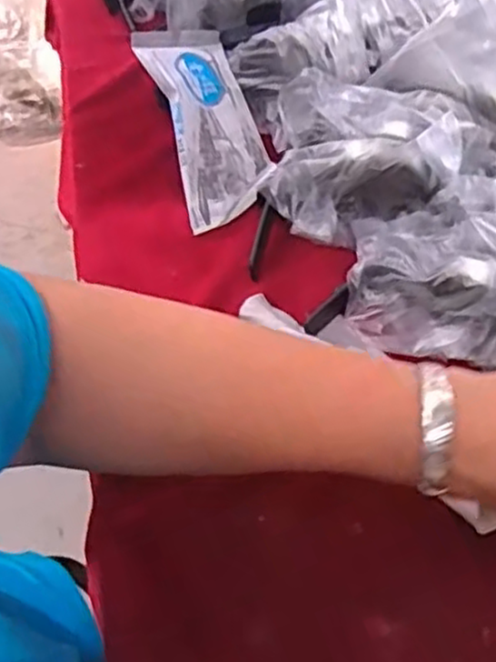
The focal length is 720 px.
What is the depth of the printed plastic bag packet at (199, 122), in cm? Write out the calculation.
Opposite edges: (173, 32), (234, 221)
Physical span ≈ 15.2 cm
Span in pixels = √((234 - 173)² + (221 - 32)²) = 199 px
Distance = focal length × physical span / span in pixels = 720 × 15.2 / 199 = 55.0 cm
